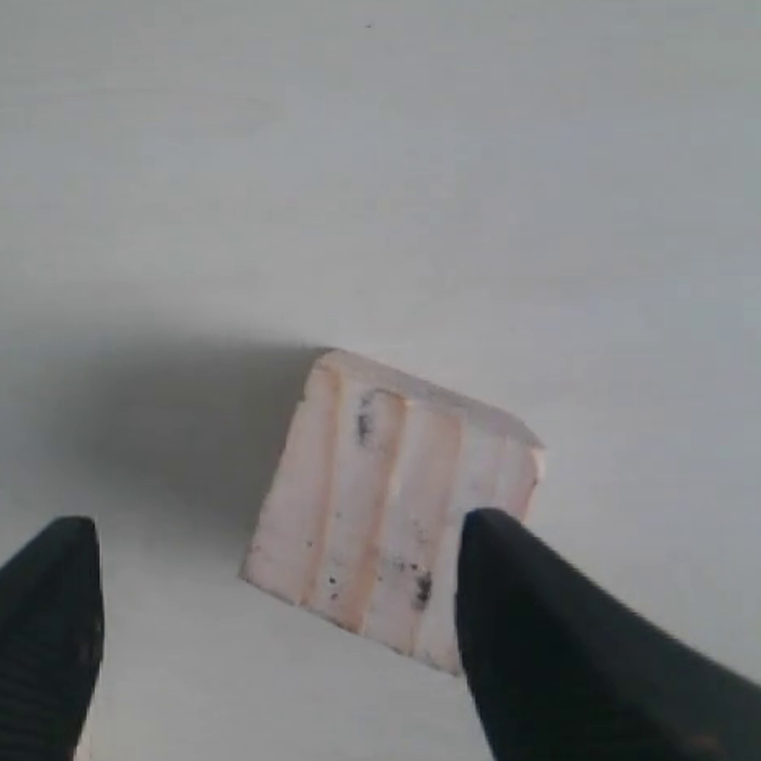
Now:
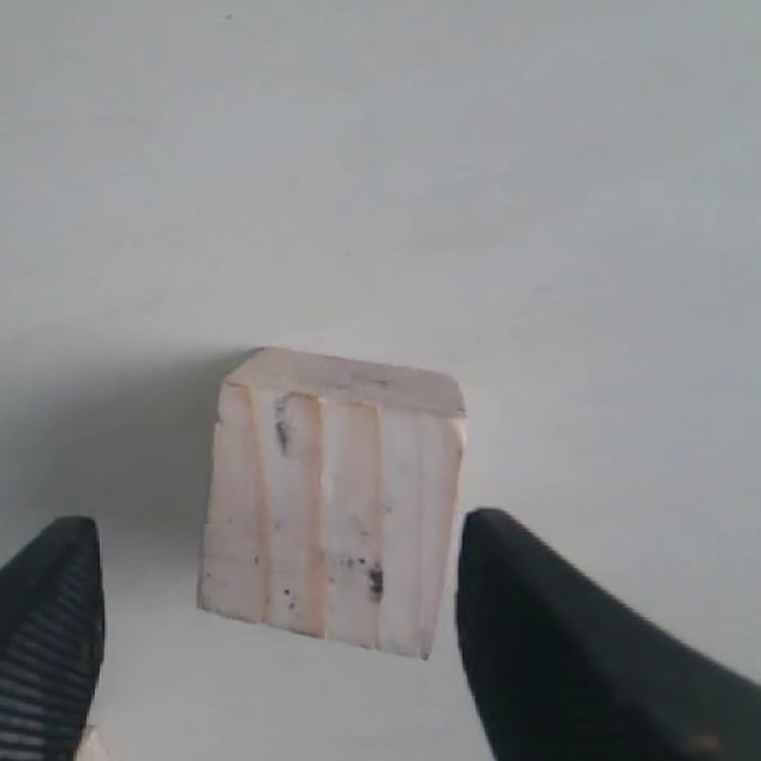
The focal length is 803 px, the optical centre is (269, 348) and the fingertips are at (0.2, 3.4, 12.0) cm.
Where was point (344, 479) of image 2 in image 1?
[414, 483]
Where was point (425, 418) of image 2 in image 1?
[507, 441]
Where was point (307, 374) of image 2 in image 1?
[390, 379]
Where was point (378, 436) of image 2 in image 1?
[457, 448]
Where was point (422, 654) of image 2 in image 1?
[453, 670]
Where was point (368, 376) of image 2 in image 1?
[445, 396]
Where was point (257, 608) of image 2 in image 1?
[299, 590]
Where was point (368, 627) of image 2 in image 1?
[405, 633]
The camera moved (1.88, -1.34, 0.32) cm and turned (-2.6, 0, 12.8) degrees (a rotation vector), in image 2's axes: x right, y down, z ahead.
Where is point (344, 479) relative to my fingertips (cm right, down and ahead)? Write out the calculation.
Match in image 1: (414, 483)
Lens distortion: small
Without the rotation = (414, 483) rotated by (2.6, 0, -12.8) degrees = (435, 411)
Disparity in x = 435 - 344 = 91 px
Pixels from centre = 435 - 269 = 166 px
Depth = (focal length * move right - pixels from centre * move ahead) / disparity = (803 * 1.88 - 166 * 0.32) / 91 = (1509.64 - 53.12) / 91 = 1456.52 / 91 = 16.0 cm
Right of the camera = (x - centre x) * depth / focal length = (344 - 269) * 16.0 / 803 = 1.5 cm
Down from the camera = (y - centre y) * depth / focal length = (479 - 348) * 16.0 / 803 = 2.6 cm
From the fingertips = (right, down, depth) - fingertips = (1.5, 2.6, 16.0) - (0.2, 3.4, 12.0) = (1.3, -0.8, 4.0) cm
Is that point where the fingertips would close? no
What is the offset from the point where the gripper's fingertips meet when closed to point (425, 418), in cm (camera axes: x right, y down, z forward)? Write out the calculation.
Match in image 1: (507, 441)
Lens distortion: small
Without the rotation = (507, 441) rotated by (2.6, 0, -12.8) degrees = (517, 350)
Disparity in x = 517 - 425 = 92 px
Pixels from centre = 517 - 269 = 248 px
Depth = (focal length * move right - pixels from centre * move ahead) / disparity = (803 * 1.88 - 248 * 0.32) / 92 = (1509.64 - 79.36) / 92 = 1430.28 / 92 = 15.5 cm
Right of the camera = (x - centre x) * depth / focal length = (425 - 269) * 15.5 / 803 = 3.0 cm
Down from the camera = (y - centre y) * depth / focal length = (418 - 348) * 15.5 / 803 = 1.4 cm
From the fingertips = (right, down, depth) - fingertips = (3.0, 1.4, 15.5) - (0.2, 3.4, 12.0) = (2.8, -2.0, 3.5) cm
Is that point where the fingertips would close? no
